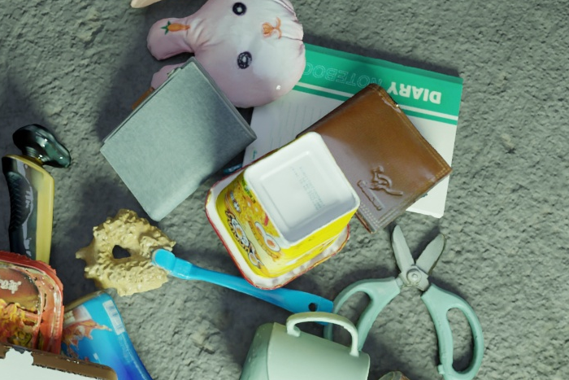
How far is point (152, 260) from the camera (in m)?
0.700
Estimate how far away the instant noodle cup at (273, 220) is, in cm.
66.3
